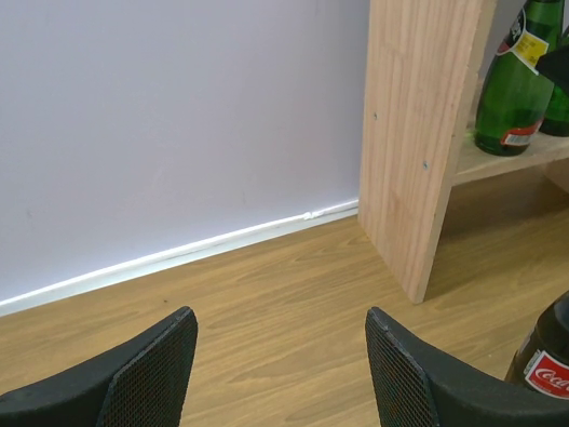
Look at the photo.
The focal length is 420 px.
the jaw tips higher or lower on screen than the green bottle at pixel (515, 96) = lower
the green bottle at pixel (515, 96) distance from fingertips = 397 mm
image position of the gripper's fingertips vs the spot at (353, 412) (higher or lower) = higher
